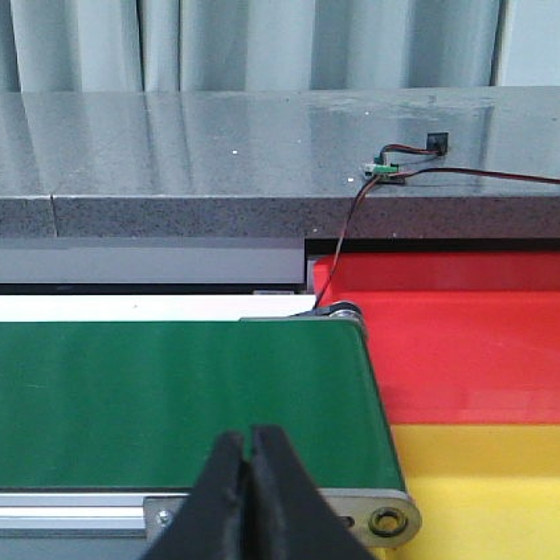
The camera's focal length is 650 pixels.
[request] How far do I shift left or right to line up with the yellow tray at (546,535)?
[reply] right by 149mm
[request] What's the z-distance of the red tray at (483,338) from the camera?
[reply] 515mm
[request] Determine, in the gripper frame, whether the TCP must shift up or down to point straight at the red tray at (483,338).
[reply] down
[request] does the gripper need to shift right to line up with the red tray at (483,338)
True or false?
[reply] true
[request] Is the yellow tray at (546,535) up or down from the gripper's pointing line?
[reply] down
